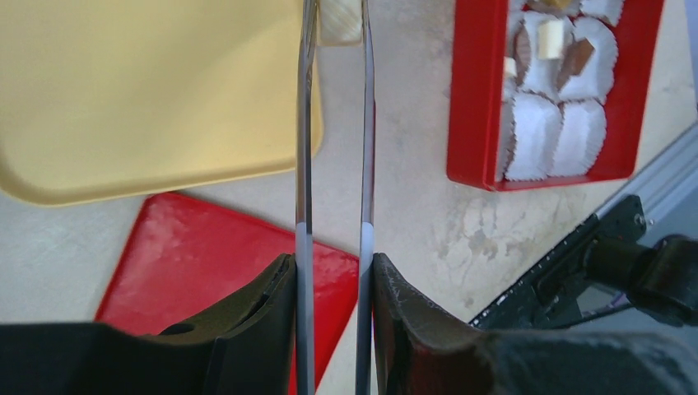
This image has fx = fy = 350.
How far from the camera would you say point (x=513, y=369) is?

3 centimetres

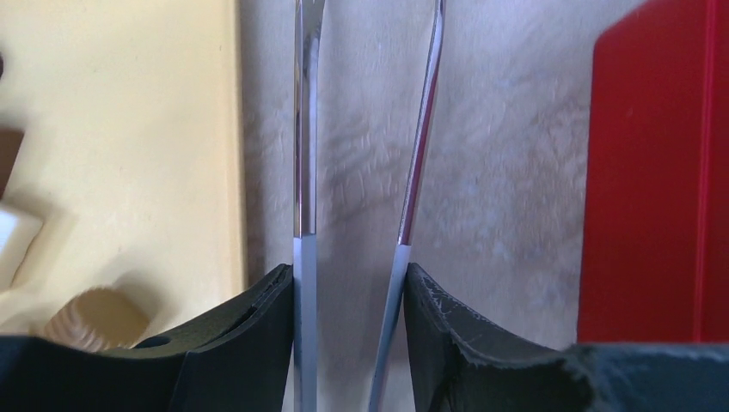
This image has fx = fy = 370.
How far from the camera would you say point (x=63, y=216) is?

15 centimetres

